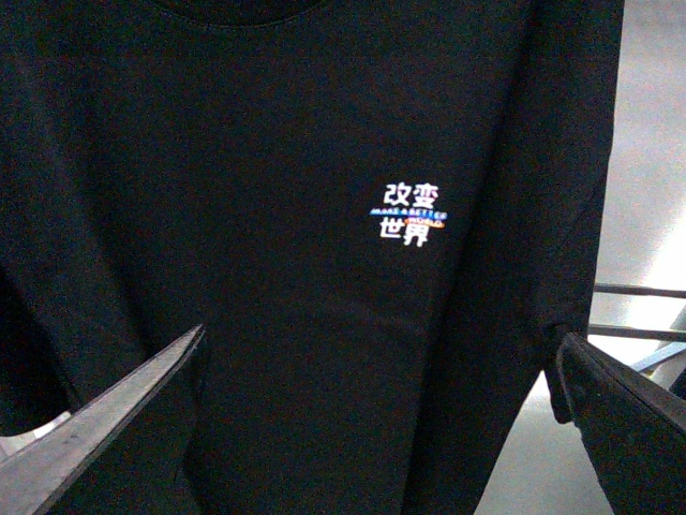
<question>Depth reading at the T-shirt at column 267, row 214 (centimetres)? Digits only.</question>
<answer>28.1</answer>
<question>Estimate the camera's range to point column 70, row 175. Answer in centimetres. Digits only.</question>
<answer>25.7</answer>
<question>Between the T-shirt at column 267, row 214 and point column 615, row 472, how far is it (centimetres)? Digits only.</question>
<answer>23.5</answer>
<question>Say how far point column 248, row 260 is from point column 20, row 134. Answer in centimetres. Digits only.</question>
<answer>14.8</answer>
<question>Identify the one closer to the camera: point column 358, row 327 or point column 58, row 115.</question>
<answer>point column 58, row 115</answer>
<question>Which is closer to the camera if you compare point column 615, row 472 and point column 446, row 143?</question>
<answer>point column 615, row 472</answer>
<question>I'd like the distance from the camera to point column 248, row 260. Answer in centimetres. Digits only.</question>
<answer>29.8</answer>
<question>So how far away from us is point column 20, row 134 in this picture (centimetres)? Digits only.</question>
<answer>24.1</answer>
